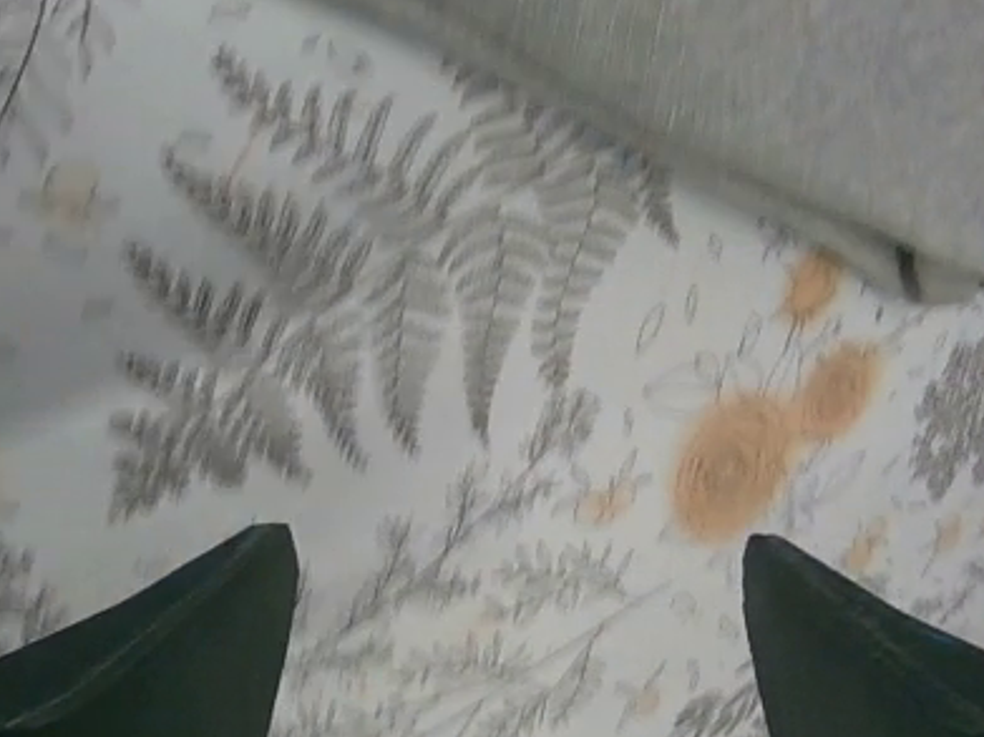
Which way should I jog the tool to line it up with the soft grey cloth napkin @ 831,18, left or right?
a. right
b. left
a

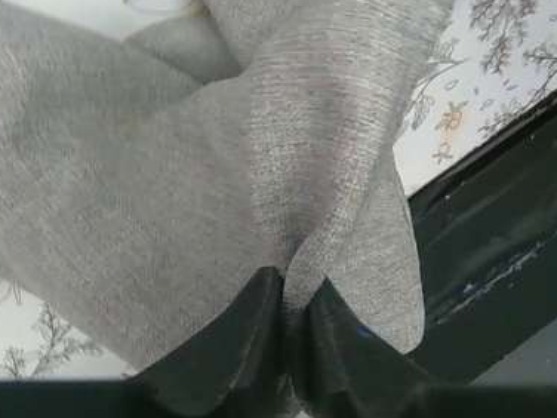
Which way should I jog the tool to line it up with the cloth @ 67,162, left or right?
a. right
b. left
b

